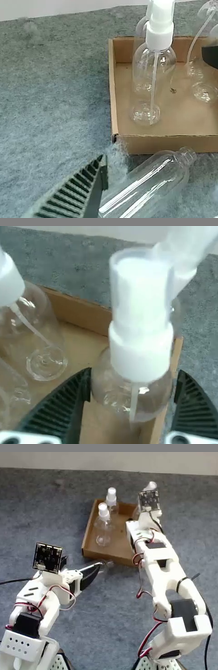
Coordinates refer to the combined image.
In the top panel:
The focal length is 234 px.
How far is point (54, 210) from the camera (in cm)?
9.0
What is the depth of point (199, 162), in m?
0.255
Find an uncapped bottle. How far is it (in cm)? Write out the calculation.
Pixel: (141, 194)
Edges: (131, 171), (162, 209)
Size in pixels = sqrt((162 - 131)^2 + (209 - 171)^2) = 49 px
Actual size ≈ 4.7 cm
Distance from the camera = focal length * actual size / size in pixels = 234 * 4.7 / 49 = 22.4 cm
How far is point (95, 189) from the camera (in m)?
0.111
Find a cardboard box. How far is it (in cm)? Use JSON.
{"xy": [189, 143], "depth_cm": 24.2}
